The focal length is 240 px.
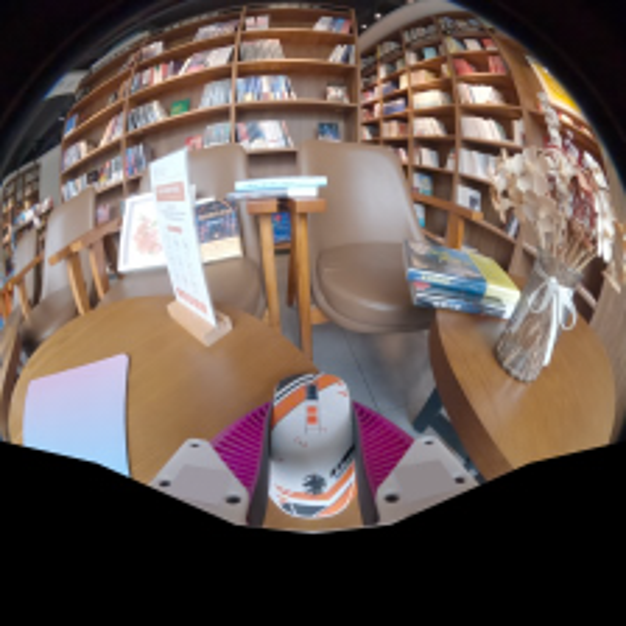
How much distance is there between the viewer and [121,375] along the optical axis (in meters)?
0.206

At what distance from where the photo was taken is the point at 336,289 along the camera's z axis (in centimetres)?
57.8

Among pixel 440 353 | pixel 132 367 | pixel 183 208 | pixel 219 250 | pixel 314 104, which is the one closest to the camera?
pixel 183 208

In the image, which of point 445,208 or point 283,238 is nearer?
point 445,208

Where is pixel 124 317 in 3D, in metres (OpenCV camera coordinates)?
(-0.299, 0.008, 0.300)

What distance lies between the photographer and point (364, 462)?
0.291 feet

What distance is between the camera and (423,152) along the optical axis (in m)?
1.904

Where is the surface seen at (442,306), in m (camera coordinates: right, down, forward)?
(0.190, -0.009, 0.324)

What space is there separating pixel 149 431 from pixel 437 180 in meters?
2.840

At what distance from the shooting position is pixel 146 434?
16.0 cm

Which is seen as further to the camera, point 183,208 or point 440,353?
point 440,353

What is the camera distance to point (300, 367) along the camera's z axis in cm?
24.2

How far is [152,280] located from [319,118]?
5.584 feet

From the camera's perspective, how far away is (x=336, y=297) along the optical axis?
577 mm

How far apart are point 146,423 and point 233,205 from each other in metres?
0.724

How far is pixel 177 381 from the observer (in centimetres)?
21.6

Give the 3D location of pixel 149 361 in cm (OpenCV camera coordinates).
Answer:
(-19.0, 5.8, 23.3)

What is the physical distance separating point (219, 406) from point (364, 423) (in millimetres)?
137

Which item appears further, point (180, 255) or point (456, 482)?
point (180, 255)

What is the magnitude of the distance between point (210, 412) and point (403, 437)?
16.5 cm

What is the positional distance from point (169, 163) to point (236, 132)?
1521 mm

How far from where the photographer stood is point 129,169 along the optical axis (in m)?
1.124

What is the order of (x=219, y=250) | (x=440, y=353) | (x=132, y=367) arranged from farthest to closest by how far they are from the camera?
(x=219, y=250)
(x=440, y=353)
(x=132, y=367)
